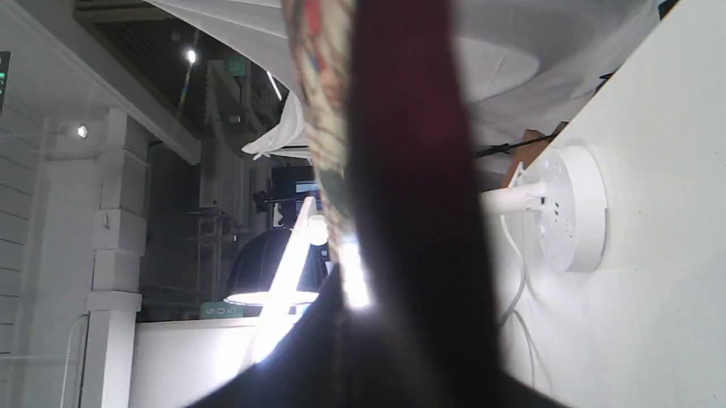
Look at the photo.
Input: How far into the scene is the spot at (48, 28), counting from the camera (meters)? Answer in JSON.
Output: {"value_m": 3.62}
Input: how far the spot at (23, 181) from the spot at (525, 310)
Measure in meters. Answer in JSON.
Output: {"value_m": 4.44}
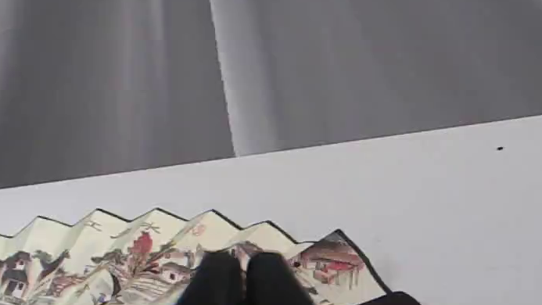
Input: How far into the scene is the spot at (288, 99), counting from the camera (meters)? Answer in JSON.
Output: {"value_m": 1.07}
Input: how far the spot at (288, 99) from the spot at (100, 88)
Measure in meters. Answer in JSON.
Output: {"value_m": 0.29}
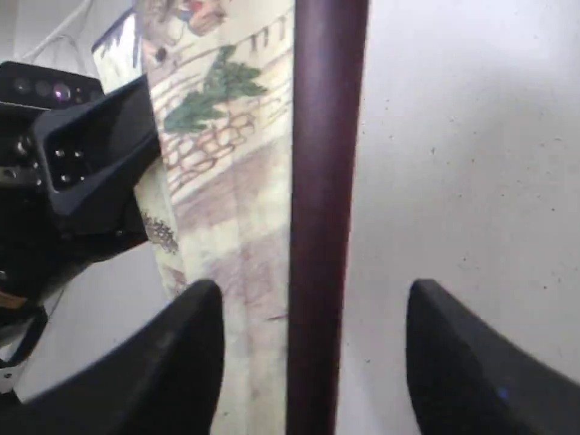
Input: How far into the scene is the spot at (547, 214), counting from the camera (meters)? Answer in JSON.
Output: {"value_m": 0.21}
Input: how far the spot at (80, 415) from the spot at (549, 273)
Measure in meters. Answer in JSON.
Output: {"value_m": 0.20}
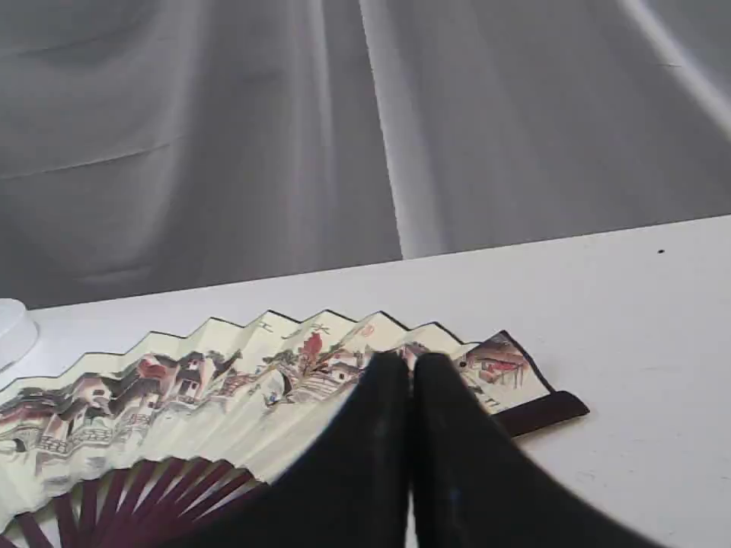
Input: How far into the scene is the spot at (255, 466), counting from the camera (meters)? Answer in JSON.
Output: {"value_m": 0.45}
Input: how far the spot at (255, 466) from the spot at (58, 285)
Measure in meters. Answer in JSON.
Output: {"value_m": 0.92}
